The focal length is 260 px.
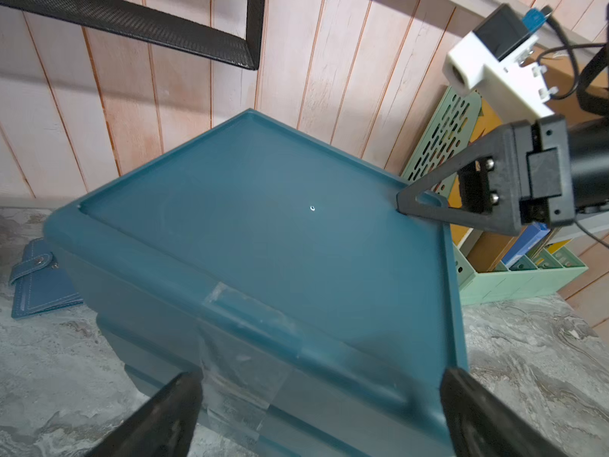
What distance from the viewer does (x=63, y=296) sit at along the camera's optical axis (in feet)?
0.983

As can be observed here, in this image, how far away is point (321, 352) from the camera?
0.348 ft

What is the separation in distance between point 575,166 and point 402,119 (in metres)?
0.374

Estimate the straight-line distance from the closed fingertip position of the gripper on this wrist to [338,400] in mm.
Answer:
26

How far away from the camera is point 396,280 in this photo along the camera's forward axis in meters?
0.148

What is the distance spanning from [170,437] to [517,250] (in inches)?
19.77

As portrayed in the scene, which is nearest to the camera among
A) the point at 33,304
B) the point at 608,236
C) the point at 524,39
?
the point at 524,39

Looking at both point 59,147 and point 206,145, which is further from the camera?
point 59,147

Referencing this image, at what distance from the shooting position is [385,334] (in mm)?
123

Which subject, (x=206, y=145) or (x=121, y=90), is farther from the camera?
(x=121, y=90)

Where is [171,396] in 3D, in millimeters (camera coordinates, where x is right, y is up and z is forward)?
(-39, -47, 78)

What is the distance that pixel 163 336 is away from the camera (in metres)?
0.141

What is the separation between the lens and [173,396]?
0.079m

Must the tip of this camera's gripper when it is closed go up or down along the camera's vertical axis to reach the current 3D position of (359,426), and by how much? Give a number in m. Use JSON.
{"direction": "down", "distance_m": 0.036}

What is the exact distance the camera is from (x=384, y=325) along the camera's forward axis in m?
0.126

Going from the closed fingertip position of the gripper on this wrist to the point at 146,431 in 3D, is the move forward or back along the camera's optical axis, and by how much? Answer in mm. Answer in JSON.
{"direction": "back", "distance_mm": 28}

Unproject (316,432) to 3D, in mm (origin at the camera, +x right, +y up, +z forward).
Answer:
(8, -111, 146)

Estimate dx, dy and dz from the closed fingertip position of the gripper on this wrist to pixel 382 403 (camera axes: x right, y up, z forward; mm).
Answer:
(26, -15, 7)

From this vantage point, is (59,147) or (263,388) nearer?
(263,388)

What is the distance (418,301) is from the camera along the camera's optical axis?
0.141 metres

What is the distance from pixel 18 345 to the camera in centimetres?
27.5

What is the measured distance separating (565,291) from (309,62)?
0.738m

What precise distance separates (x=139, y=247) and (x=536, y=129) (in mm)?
227

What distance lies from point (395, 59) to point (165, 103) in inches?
14.30

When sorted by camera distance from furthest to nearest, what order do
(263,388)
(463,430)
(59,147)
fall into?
1. (59,147)
2. (263,388)
3. (463,430)

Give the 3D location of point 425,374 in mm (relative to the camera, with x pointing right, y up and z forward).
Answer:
(55, -62, 112)

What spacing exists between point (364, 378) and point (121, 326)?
5.58 inches
